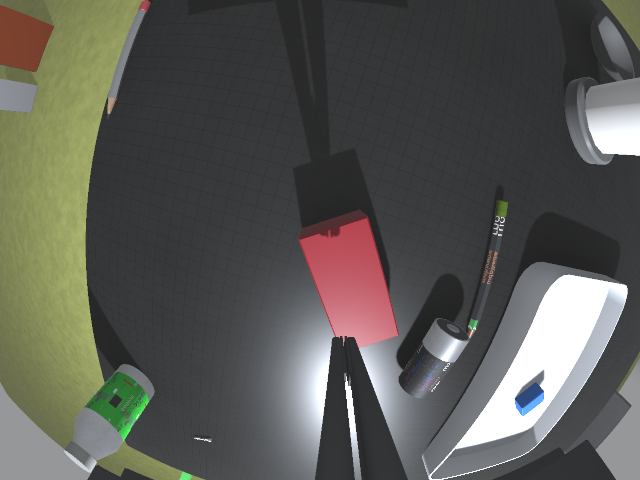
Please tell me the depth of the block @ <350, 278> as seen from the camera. 150 millimetres
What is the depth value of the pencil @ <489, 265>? 174 millimetres
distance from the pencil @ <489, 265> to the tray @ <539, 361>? 180 millimetres
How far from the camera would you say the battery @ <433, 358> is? 168 millimetres
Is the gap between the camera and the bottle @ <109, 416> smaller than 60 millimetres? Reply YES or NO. NO
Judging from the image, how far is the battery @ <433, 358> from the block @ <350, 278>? 95 millimetres
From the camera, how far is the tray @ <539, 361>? 208 millimetres
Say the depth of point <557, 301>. 189 millimetres
